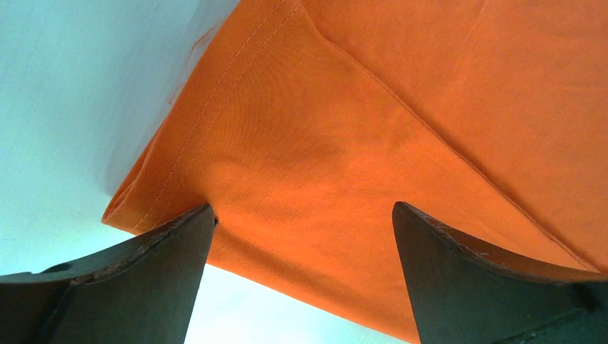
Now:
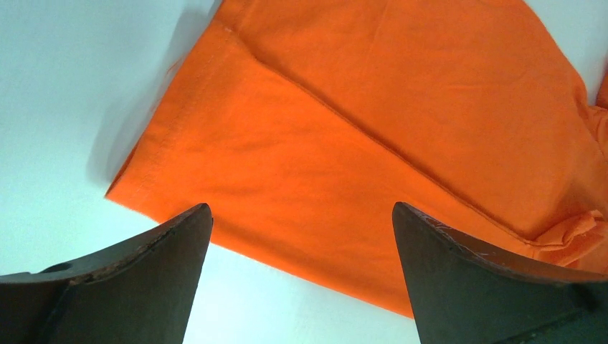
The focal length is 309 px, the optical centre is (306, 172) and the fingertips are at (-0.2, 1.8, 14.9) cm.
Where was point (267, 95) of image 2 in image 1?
[329, 86]
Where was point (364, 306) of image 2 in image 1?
out of view
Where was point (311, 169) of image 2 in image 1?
[373, 188]
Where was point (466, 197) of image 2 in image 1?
[551, 227]
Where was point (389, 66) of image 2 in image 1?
[491, 55]
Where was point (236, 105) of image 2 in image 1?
[286, 98]
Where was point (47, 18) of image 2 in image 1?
out of view
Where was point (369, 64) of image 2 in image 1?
[466, 51]
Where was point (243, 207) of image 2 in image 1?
[282, 233]
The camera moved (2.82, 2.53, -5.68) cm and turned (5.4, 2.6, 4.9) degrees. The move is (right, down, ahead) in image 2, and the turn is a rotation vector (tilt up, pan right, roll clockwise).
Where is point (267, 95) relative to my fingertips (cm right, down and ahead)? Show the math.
Same point in image 1: (329, 86)
Lens distortion: small
Corrected for the turn = (329, 86) rotated by (-5.4, -2.6, -4.9) degrees = (309, 116)
Parallax in x = 309 - 267 = 42 px
Pixels from centre = 309 - 306 = 3 px
Depth = (focal length * move right - pixels from centre * move ahead) / parallax = (309 * 2.82 - 3 * (-5.68)) / 42 = (871.38 - (-17.04)) / 42 = 888.42 / 42 = 21.2 cm
Right of the camera = (x - centre x) * depth / focal length = (267 - 306) * 21.2 / 309 = -2.7 cm
Down from the camera = (y - centre y) * depth / focal length = (95 - 172) * 21.2 / 309 = -5.3 cm
From the fingertips = (right, down, depth) - fingertips = (-2.7, -5.3, 21.2) - (-0.2, 1.8, 14.9) = (-2.5, -7.1, 6.3) cm
Would closing now pinch that exact spot? no
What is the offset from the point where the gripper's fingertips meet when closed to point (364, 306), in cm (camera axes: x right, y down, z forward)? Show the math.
Same point in image 1: out of view, so can't triangulate
Estimated depth ≈ 27.6 cm
Right of the camera = (x - centre x) * depth / focal length = (364 - 306) * 27.6 / 309 = 5.2 cm
Down from the camera = (y - centre y) * depth / focal length = (306 - 172) * 27.6 / 309 = 12.0 cm
From the fingertips = (right, down, depth) - fingertips = (5.2, 12.0, 27.6) - (-0.2, 1.8, 14.9) = (5.4, 10.2, 12.7) cm
Would closing now pinch that exact spot? no
